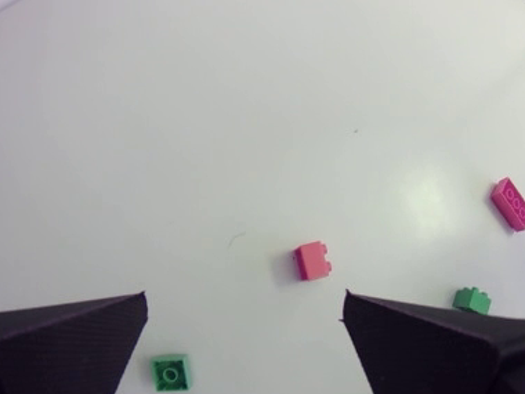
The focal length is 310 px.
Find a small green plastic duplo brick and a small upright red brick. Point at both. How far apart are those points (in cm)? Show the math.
Small green plastic duplo brick: pixel (471, 299), depth ≈ 24.7 cm
Small upright red brick: pixel (311, 260), depth ≈ 26.3 cm
Gap in the image plane ≈ 17.8 cm
Depth gap = 26.3 − 24.7 = 1.6 cm
Distance = √(gap in the image plane² + depth gap²) = √(17.8² + 1.6²) = 17.9 cm
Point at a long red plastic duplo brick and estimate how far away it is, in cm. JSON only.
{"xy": [510, 203], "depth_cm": 27.6}
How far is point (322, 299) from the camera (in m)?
0.283
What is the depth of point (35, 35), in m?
0.365
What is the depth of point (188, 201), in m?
0.303
